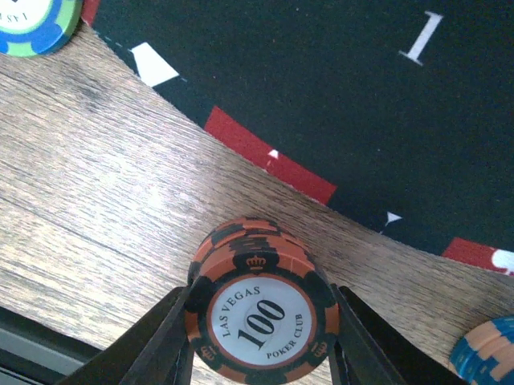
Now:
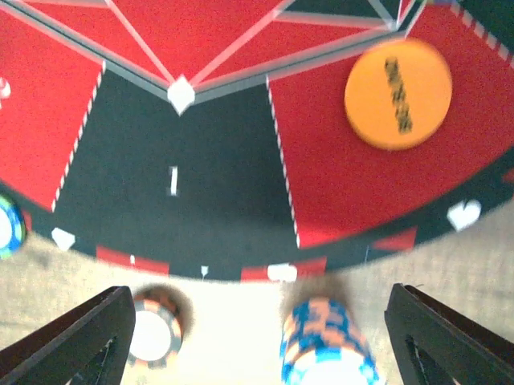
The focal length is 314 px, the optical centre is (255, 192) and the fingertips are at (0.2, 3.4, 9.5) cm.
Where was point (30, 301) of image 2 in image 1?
[38, 165]
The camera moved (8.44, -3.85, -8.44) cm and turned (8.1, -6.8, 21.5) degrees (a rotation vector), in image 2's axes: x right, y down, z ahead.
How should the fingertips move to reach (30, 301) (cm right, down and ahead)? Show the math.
In image 1: (38, 165)
Lens distortion: small
Corrected for the turn = (38, 165) rotated by (-8.1, 6.8, -21.5) degrees = (98, 279)
Parallax in x = 98 - 30 = 68 px
Pixels from centre = 98 - 255 = -157 px
Depth = (focal length * move right - pixels from centre * move ahead) / parallax = (314 * 8.44 - (-157) * (-8.44)) / 68 = (2650.16 - 1325.08) / 68 = 1325.08 / 68 = 19.5 cm
Right of the camera ~ -14.2 cm
Down from the camera ~ 6.8 cm
From the fingertips = (right, down, depth) - fingertips = (-14.2, 6.8, 19.5) - (0.2, 3.4, 9.5) = (-14.4, 3.4, 10.0) cm
Between the fingers? no
